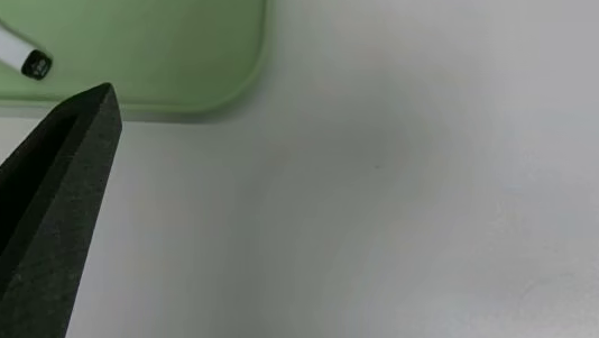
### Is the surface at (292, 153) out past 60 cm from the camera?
no

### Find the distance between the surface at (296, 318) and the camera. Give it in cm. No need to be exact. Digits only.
31

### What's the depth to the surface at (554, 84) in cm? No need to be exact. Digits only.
30

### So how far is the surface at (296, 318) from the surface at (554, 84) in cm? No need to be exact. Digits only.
15

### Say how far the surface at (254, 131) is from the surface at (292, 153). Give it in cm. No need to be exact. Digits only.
2

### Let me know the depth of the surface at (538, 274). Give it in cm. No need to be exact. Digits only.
30

